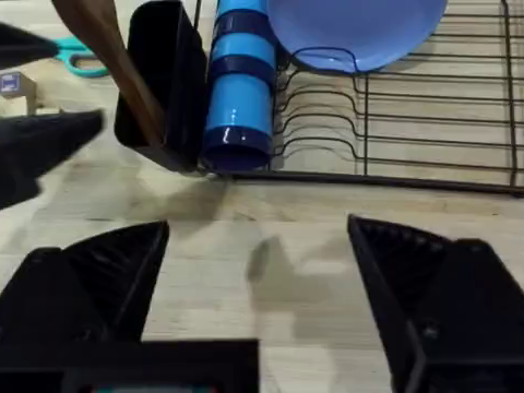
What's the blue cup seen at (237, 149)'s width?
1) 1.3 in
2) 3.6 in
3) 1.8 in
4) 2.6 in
4) 2.6 in
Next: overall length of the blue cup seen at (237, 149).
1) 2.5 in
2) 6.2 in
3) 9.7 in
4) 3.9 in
4) 3.9 in
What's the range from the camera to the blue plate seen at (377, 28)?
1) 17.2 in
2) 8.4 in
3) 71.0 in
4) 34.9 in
1) 17.2 in
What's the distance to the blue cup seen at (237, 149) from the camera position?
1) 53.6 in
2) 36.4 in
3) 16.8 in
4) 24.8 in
3) 16.8 in
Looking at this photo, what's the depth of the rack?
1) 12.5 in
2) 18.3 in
2) 18.3 in
